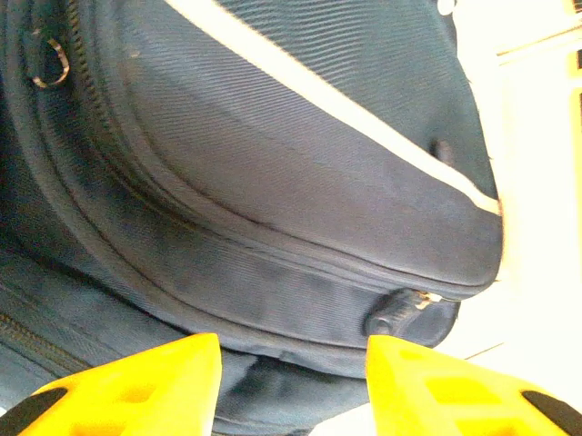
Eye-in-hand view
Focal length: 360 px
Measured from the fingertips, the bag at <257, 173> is 5.2 centimeters away.
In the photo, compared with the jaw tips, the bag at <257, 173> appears higher.
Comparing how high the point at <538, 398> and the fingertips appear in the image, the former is lower.
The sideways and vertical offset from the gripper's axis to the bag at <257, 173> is 1.1 centimeters to the left and 3.6 centimeters up.
